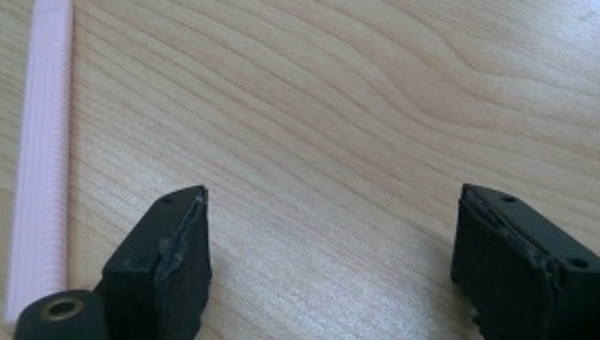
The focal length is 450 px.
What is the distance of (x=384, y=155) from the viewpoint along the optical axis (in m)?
0.129

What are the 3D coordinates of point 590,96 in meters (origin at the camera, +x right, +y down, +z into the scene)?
(0.089, -0.022, 0.141)

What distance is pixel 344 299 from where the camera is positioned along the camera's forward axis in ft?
0.349

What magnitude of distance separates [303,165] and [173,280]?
0.208 ft

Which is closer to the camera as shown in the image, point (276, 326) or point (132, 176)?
point (276, 326)

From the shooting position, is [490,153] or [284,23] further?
[284,23]

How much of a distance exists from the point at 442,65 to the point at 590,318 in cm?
9.9

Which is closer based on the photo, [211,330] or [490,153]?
[211,330]

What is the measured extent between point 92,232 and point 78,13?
8.9cm

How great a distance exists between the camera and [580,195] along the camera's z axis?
0.122 metres

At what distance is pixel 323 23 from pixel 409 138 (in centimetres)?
5.4

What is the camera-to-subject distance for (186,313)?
75mm

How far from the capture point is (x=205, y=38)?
15.4 cm

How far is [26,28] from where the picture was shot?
0.157m

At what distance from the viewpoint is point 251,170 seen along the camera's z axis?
12.6cm

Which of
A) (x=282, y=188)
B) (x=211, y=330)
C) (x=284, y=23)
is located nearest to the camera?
(x=211, y=330)

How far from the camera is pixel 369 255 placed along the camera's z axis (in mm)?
112

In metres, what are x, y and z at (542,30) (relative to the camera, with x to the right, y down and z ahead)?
(0.082, -0.047, 0.157)

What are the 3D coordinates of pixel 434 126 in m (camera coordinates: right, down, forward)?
(0.039, -0.013, 0.134)

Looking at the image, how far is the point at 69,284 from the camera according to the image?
10.8 cm

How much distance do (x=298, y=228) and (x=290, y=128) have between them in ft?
0.106

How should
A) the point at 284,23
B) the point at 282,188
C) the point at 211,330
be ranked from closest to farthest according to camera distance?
the point at 211,330 → the point at 282,188 → the point at 284,23

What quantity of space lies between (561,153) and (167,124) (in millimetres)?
114
